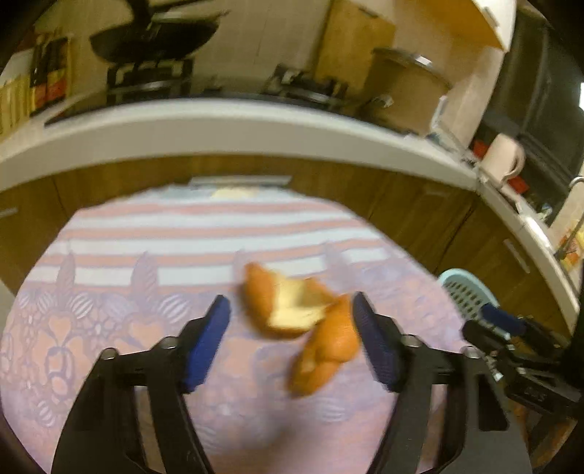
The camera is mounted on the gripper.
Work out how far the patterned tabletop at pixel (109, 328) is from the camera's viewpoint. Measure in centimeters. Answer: I'd say 13.1 cm.
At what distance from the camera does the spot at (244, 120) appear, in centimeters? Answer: It's roughly 23.3 cm from the lens.
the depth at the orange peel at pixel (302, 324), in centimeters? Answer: Looks like 17.5 cm.
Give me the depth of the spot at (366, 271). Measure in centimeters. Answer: The spot at (366, 271) sits about 25.2 cm away.
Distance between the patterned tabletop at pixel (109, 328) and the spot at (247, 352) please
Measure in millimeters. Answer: approx 123 mm
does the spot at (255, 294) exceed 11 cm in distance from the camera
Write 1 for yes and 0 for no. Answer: 1
